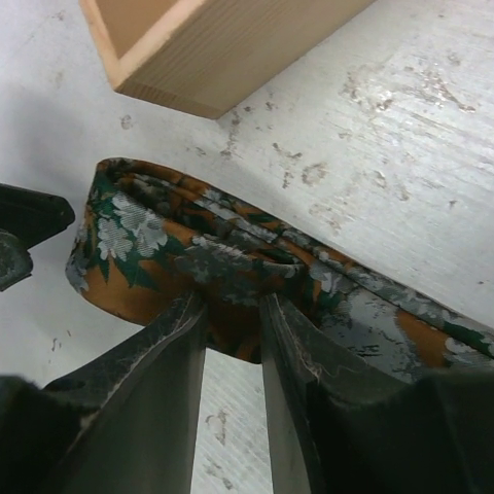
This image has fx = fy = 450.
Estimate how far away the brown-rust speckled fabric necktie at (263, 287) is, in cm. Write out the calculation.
Physical span: about 13.0 cm
Edges: (84, 220), (475, 367)
Apparent span = sqrt((475 - 84)^2 + (367 - 220)^2) = 418 px
Distance = focal length * physical span / apparent span = 450 * 13.0 / 418 = 14.0 cm
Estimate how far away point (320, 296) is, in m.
0.144
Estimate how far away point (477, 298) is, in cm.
13.3
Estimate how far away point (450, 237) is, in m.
0.136
